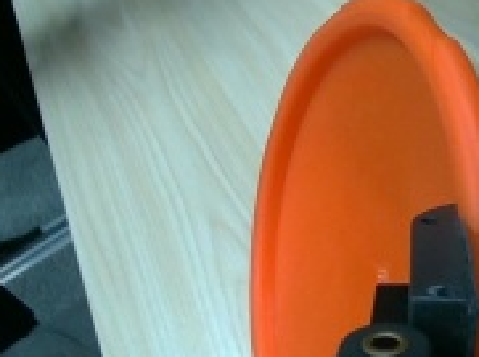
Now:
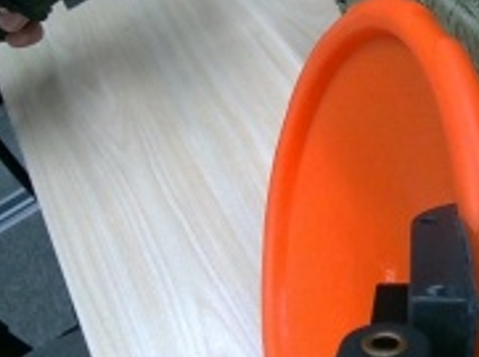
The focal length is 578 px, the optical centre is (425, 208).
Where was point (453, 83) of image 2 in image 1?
moved
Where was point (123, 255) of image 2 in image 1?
[131, 181]
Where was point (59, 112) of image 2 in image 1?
[79, 52]
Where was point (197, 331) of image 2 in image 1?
[209, 256]
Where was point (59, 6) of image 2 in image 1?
out of view
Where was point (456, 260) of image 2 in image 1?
on the gripper
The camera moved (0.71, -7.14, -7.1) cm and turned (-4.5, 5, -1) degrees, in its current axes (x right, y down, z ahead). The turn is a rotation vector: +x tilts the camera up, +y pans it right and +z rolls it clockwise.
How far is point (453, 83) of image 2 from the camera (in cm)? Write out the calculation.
Match in image 1: it moved, so can't triangulate
Depth ≈ 10.5 cm
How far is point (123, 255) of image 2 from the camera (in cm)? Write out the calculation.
Match in image 1: (131, 181)
Lens distortion: small
With the camera's turn undone = (131, 181) rotated by (4.5, -5, 1) degrees = (63, 127)
Shift in y = 127 − 255 = -128 px
Pixels from centre = 127 − 208 = -81 px
Depth = (focal length × move down − pixels from centre × move ahead) ÷ shift = (578 × (-7.14) − (-81) × (-7.1)) ÷ (-128) = (-4126.92 − 575.1) ÷ (-128) = -4702.02 ÷ (-128) = 36.7 cm
